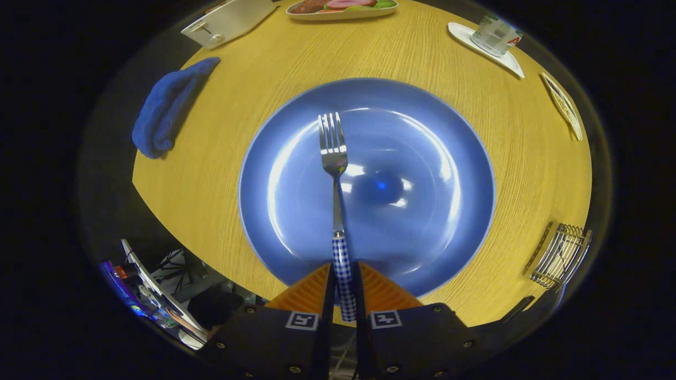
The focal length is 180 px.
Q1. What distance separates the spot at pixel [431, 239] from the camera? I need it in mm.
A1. 122

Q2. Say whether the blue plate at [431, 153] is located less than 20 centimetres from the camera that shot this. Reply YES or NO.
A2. YES

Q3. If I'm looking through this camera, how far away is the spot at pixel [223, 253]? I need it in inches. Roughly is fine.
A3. 7

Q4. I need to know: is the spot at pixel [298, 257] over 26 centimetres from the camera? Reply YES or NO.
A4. NO

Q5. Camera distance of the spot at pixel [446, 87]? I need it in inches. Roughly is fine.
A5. 5

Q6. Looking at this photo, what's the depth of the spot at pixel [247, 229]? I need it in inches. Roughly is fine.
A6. 5

